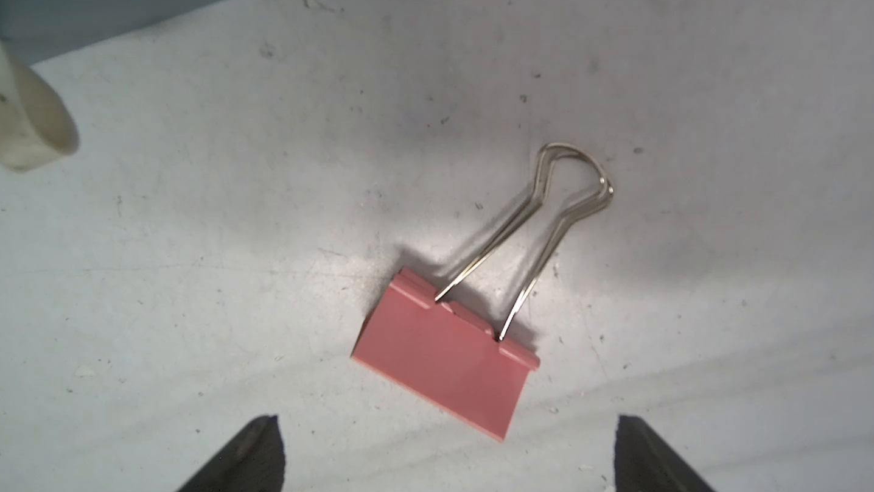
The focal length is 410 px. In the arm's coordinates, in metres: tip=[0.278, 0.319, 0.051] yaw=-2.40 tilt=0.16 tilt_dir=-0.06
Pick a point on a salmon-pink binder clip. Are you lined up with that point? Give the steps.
Salmon-pink binder clip: pixel (428, 344)
Where the gripper would land: (461, 361)
Error right in the picture ≈ -0.010 m
Error up in the picture ≈ 0.005 m
Picture right, in the arm's axes = (cos(yaw), sin(yaw)) = (cos(-2.40), sin(-2.40)) = (-0.737, -0.675)
Picture up, in the arm's axes = (-sin(yaw), cos(yaw)) = (0.675, -0.737)
Move = error right × picture right + error up × picture up = -0.010 × (-0.737, -0.675) + 0.005 × (0.675, -0.737) = (0.011, 0.003) m
Target = tip + move = (0.278, 0.319) + (0.011, 0.003) = (0.289, 0.322) m
Length of the move = √(0.011² + 0.003²) = 0.011 m
Lined up (within 0.02 m)? 0.011 < 0.02, so yes
